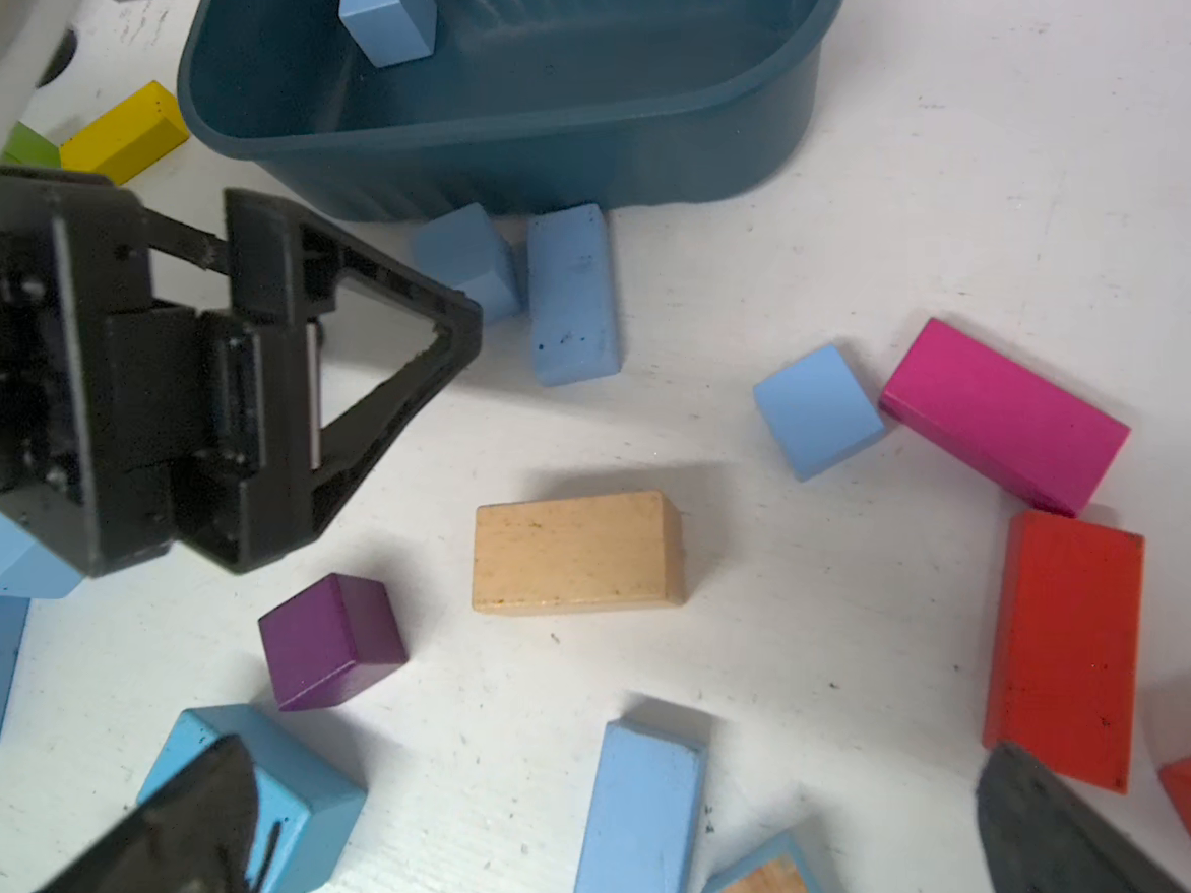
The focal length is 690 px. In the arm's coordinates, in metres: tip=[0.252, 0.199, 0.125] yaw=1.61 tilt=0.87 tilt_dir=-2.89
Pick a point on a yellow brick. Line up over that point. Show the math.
Yellow brick: at (118, 147)
Where the gripper would land: (722, 729)
Error right in the picture ≈ -0.282 m
Error up in the picture ≈ 0.238 m
Picture right, in the arm's axes = (cos(yaw), sin(yaw)) = (cos(1.61), sin(1.61)) = (-0.039, 0.999)
Picture up, in the arm's axes = (-sin(yaw), cos(yaw)) = (-0.999, -0.039)
Move = error right × picture right + error up × picture up = -0.282 × (-0.039, 0.999) + 0.238 × (-0.999, -0.039) = (-0.227, -0.291) m
New position = tip + move = (0.252, 0.199) + (-0.227, -0.291) = (0.025, -0.092) m
Distance to move = √((-0.227)² + (-0.291)²) = 0.369 m
Lined up before the move (within 0.02 m)? 0.369 ≥ 0.02, so no
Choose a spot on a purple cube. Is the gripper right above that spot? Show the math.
Purple cube: at (334, 646)
Where the gripper would land: (722, 729)
Error right in the picture ≈ -0.114 m
Error up in the picture ≈ 0.020 m
Picture right, in the arm's axes = (cos(yaw), sin(yaw)) = (cos(1.61), sin(1.61)) = (-0.039, 0.999)
Picture up, in the arm's axes = (-sin(yaw), cos(yaw)) = (-0.999, -0.039)
Move = error right × picture right + error up × picture up = -0.114 × (-0.039, 0.999) + 0.020 × (-0.999, -0.039) = (-0.016, -0.115) m
New position = tip + move = (0.252, 0.199) + (-0.016, -0.115) = (0.236, 0.084) m
Distance to move = √((-0.016)² + (-0.115)²) = 0.116 m
Lined up (within 0.02 m)? 0.116 ≥ 0.02, so no
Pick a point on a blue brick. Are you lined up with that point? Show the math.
Blue brick: at (822, 418)
Where the gripper would land: (722, 729)
Error right in the picture ≈ 0.036 m
Error up in the picture ≈ 0.083 m
Picture right, in the arm's axes = (cos(yaw), sin(yaw)) = (cos(1.61), sin(1.61)) = (-0.039, 0.999)
Picture up, in the arm's axes = (-sin(yaw), cos(yaw)) = (-0.999, -0.039)
Move = error right × picture right + error up × picture up = 0.036 × (-0.039, 0.999) + 0.083 × (-0.999, -0.039) = (-0.084, 0.033) m
New position = tip + move = (0.252, 0.199) + (-0.084, 0.033) = (0.168, 0.232) m
Distance to move = √((-0.084)² + 0.033²) = 0.090 m
Lined up (within 0.02 m)? 0.090 ≥ 0.02, so no
